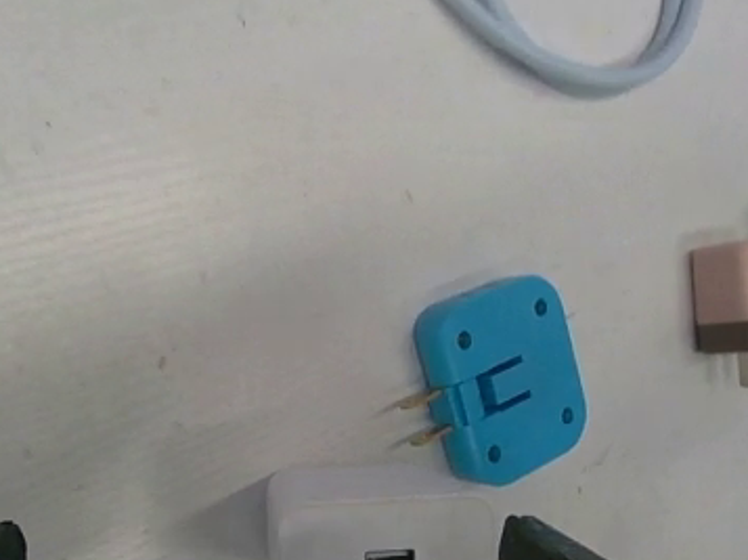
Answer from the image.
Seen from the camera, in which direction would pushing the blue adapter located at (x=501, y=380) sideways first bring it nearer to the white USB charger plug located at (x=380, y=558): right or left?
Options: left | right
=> left
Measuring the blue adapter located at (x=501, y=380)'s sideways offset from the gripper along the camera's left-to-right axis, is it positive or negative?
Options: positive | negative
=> positive
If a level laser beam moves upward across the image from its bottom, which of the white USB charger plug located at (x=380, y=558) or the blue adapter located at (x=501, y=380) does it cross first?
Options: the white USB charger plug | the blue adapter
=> the white USB charger plug
